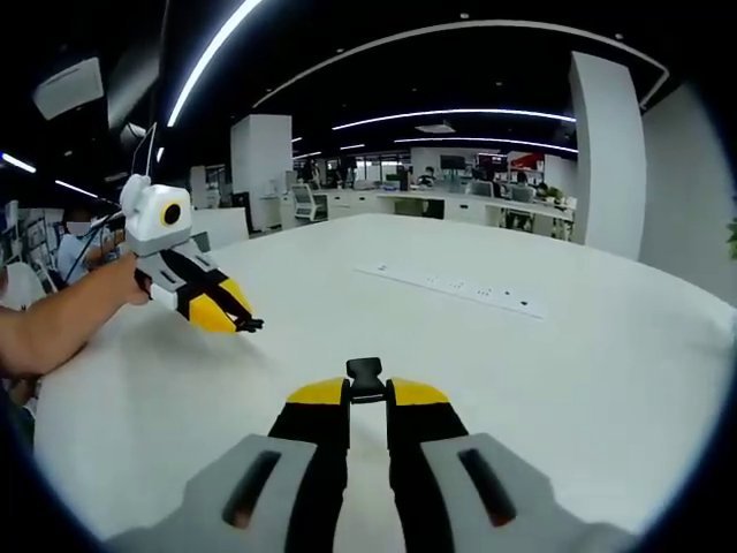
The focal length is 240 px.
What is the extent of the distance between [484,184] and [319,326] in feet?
11.981

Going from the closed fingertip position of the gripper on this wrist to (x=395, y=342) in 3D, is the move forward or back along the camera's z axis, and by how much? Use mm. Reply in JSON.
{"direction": "forward", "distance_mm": 101}

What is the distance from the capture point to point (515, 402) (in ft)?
0.470

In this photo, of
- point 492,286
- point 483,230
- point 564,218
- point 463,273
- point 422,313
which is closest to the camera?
point 422,313

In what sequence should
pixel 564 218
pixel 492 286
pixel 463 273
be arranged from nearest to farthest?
pixel 492 286 < pixel 463 273 < pixel 564 218

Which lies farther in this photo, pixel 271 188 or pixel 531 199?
pixel 271 188

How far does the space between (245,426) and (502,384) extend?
199 mm

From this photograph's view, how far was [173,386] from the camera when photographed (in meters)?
0.153

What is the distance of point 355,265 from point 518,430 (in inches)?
14.48

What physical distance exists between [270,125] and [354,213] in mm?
2980

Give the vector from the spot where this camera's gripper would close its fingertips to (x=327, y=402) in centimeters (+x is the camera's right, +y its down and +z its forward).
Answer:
(-2.7, -0.7, -4.3)

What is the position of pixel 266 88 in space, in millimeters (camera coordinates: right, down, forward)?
(-1627, -3069, 2813)

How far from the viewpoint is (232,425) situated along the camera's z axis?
0.131 m

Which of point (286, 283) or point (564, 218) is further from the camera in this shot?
point (564, 218)

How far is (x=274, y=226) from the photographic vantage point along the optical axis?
4.387 m

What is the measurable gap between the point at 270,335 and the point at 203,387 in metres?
0.094

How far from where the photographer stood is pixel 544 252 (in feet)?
1.682

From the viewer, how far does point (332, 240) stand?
0.634 metres

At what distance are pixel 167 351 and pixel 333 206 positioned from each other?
2.988 metres

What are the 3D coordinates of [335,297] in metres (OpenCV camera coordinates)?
(-0.042, 0.026, 0.323)

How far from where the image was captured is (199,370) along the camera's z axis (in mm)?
180

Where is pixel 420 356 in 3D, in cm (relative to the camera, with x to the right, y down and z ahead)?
(4.8, 7.1, 20.8)

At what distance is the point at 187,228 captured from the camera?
21.7cm

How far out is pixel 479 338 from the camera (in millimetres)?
227

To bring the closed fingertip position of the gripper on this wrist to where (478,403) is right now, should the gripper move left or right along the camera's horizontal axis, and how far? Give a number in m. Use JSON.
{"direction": "right", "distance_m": 0.071}

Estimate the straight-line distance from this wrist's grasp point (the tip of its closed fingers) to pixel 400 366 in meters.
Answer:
0.074

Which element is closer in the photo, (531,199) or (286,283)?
(286,283)
